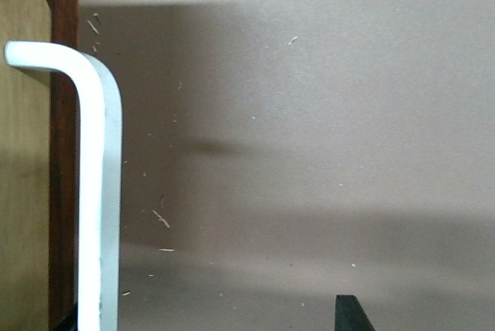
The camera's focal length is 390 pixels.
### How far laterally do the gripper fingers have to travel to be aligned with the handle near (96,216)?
left by 3.2 centimetres

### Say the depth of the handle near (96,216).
around 10.7 centimetres

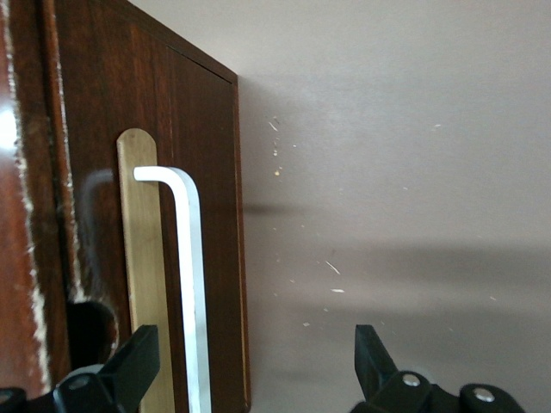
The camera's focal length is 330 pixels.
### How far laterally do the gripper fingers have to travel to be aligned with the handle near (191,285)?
left by 3.5 centimetres

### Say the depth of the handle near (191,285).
around 17.6 centimetres

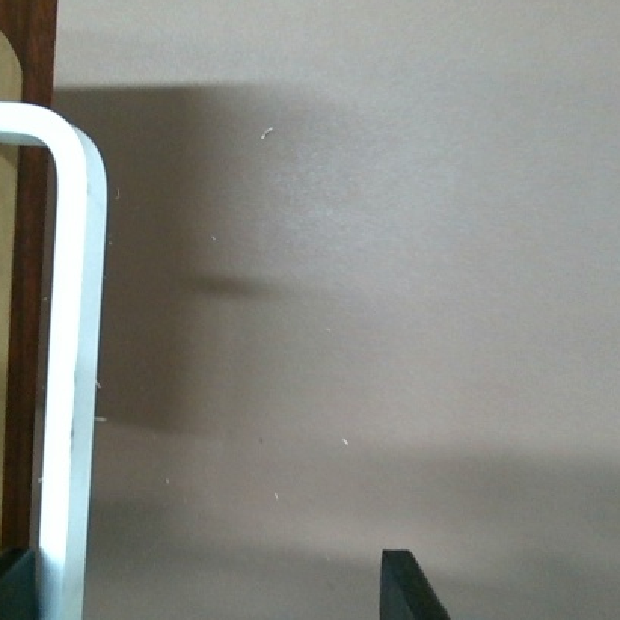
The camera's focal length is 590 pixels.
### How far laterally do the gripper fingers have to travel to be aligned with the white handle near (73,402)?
left by 3.2 centimetres

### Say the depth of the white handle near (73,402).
around 14.2 centimetres

